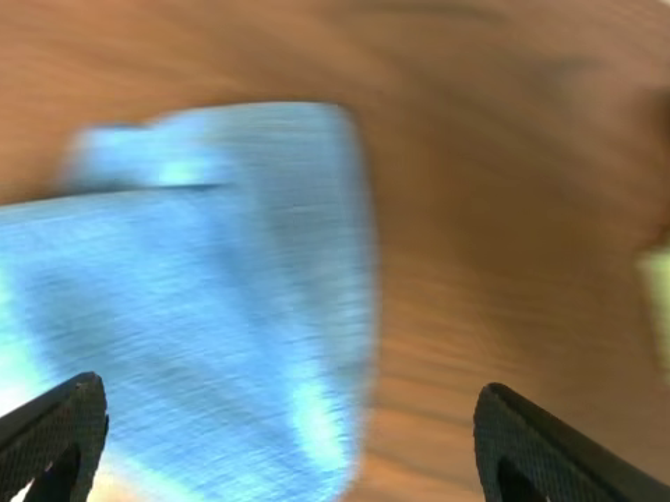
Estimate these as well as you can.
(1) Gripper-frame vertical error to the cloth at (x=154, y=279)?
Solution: Down 3.2 cm
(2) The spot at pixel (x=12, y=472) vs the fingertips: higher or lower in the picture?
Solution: Lower
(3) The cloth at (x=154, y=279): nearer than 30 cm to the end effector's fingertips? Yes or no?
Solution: Yes
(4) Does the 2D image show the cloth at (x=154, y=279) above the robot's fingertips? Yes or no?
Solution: Yes
